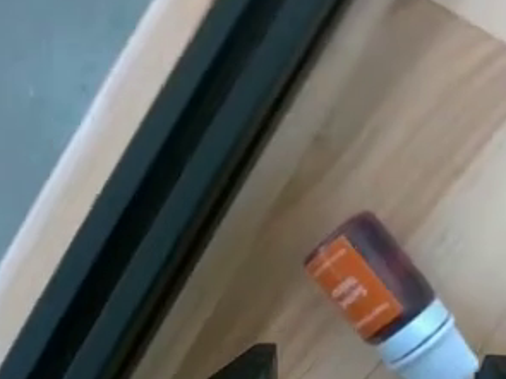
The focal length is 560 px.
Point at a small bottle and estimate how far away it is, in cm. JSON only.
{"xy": [359, 266], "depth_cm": 11.0}
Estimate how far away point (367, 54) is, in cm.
12.8
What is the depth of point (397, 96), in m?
0.128
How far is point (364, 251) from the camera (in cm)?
11.1
